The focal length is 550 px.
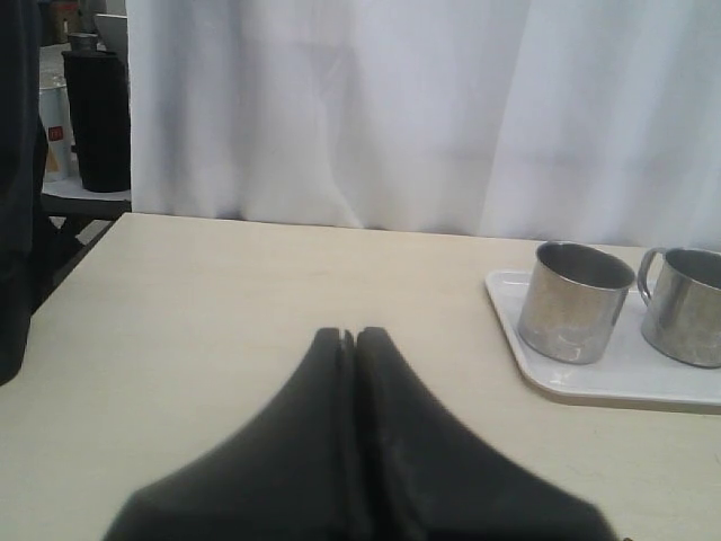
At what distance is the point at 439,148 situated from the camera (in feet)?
2.132

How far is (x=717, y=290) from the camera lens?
45.6 cm

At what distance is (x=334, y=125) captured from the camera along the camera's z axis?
63.2 centimetres

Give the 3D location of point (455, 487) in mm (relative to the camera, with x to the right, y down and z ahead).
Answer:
(10, 26, 61)

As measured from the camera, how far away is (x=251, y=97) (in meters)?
0.615

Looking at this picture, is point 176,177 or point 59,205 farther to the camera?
point 59,205

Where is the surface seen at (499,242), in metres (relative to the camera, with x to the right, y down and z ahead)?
(0.175, -0.003, 0.692)

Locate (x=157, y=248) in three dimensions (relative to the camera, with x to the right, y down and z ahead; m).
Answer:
(-0.222, 0.004, 0.613)

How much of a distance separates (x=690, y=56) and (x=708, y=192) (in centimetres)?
17.5

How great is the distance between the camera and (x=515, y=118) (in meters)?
0.637

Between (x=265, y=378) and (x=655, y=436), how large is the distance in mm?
292

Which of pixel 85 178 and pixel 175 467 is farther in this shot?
pixel 85 178

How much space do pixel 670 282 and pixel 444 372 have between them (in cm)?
21.5

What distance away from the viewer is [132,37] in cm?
58.3

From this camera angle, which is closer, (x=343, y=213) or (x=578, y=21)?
(x=578, y=21)

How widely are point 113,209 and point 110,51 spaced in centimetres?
21.4

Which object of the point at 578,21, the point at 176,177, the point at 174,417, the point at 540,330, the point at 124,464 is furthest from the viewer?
the point at 176,177

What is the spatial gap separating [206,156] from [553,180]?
41.6cm

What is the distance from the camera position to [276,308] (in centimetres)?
52.2

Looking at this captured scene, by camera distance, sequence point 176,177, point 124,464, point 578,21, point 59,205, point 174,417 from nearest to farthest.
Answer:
point 124,464 → point 174,417 → point 578,21 → point 176,177 → point 59,205

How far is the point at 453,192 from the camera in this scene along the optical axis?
26.69 inches

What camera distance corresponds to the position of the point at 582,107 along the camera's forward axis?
636mm

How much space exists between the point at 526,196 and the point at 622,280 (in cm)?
23.3
